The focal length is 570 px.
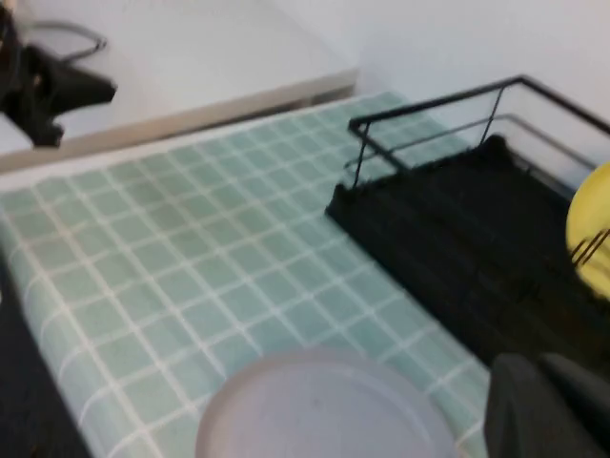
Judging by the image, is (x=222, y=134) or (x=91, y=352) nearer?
(x=91, y=352)

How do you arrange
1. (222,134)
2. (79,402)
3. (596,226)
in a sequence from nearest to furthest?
(79,402) < (596,226) < (222,134)

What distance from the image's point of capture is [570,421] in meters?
0.086

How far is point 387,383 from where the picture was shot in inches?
19.16

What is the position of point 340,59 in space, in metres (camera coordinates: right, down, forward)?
(0.067, -0.272, 0.893)

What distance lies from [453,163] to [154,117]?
381mm

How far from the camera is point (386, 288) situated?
577 millimetres

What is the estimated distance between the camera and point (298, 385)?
0.478 meters

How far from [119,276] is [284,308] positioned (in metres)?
0.160

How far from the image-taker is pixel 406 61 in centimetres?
86.8

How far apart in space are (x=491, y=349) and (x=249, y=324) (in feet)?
0.724

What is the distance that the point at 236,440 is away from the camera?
0.437 meters

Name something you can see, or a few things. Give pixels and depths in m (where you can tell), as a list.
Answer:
- black stand (48, 77)
- rack (477, 230): 0.633 m

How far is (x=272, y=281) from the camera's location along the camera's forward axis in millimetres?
567

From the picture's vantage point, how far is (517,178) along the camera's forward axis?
732mm

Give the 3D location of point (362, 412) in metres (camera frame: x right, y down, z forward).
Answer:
(0.053, 0.143, 0.468)

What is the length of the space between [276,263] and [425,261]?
0.152m

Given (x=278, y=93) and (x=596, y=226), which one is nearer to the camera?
(x=596, y=226)
